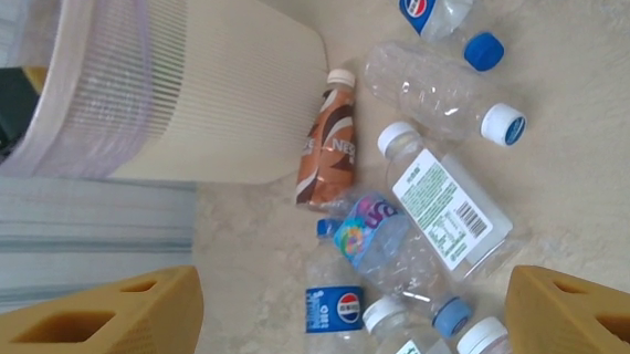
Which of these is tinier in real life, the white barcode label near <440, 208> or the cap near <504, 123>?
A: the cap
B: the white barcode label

A

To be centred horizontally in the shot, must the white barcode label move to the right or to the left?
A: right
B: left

B

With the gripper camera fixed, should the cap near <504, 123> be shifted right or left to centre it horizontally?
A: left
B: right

A

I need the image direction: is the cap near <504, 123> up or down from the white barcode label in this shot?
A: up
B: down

A

